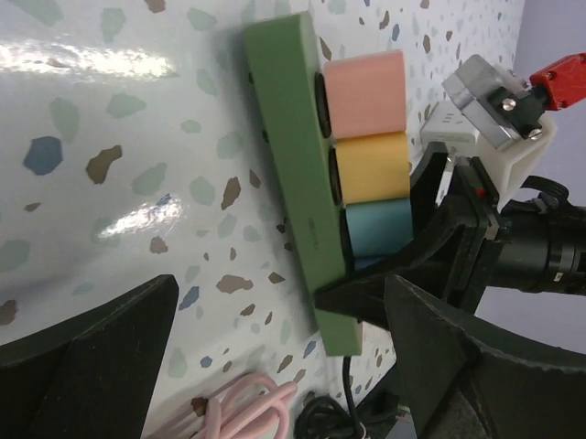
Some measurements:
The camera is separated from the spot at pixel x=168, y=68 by 16.7 centimeters.
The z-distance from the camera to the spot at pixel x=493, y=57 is 55.2 centimeters.
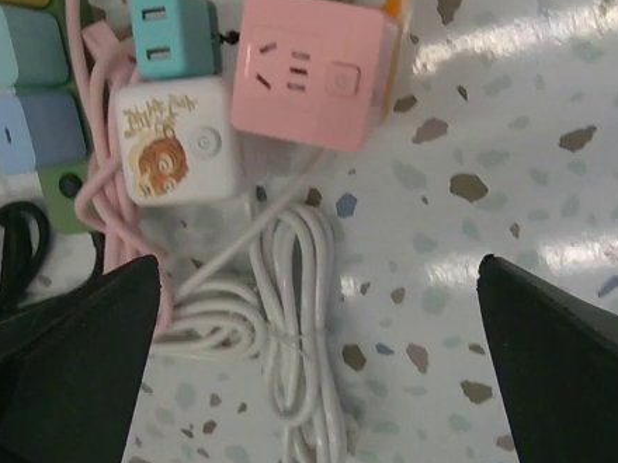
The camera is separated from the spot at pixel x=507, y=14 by 27.9 centimeters.
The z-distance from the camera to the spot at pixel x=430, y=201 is 31.5 centimeters.
